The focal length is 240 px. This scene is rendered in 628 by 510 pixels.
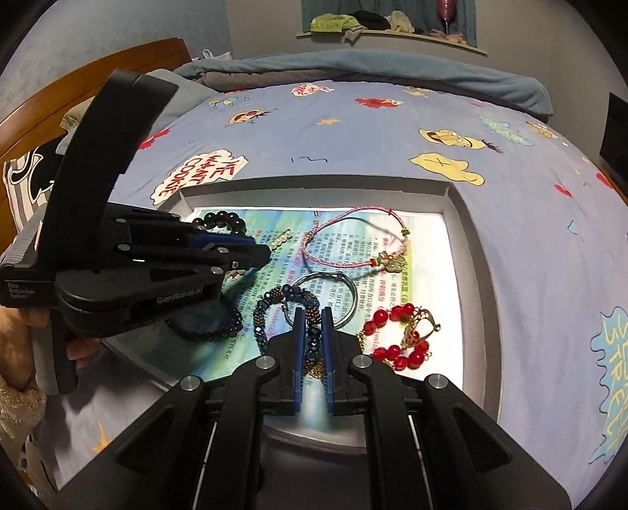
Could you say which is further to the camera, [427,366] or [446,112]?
[446,112]

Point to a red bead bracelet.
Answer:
(396,334)

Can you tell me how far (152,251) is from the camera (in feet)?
0.326

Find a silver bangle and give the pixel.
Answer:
(345, 290)

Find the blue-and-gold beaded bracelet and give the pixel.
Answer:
(274, 302)

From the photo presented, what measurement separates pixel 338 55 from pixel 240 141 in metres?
0.745

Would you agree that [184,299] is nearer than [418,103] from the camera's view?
Yes

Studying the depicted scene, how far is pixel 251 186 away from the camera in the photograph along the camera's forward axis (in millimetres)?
229

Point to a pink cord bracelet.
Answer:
[353,243]

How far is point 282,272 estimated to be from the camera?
0.593 feet

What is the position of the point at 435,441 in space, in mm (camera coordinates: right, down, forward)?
(33, 49, 43)

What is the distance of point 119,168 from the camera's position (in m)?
0.063

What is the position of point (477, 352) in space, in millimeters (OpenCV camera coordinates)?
(89, 51, 100)

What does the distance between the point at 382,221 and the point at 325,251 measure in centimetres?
5.8

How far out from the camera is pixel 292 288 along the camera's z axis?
0.544 feet

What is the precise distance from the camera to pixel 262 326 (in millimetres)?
151

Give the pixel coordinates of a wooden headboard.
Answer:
[79,79]

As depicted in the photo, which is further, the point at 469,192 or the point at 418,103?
the point at 418,103

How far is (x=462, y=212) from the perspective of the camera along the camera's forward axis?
0.151 metres

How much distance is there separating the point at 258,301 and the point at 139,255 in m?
0.088

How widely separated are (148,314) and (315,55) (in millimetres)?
1123

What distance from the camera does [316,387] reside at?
0.117m
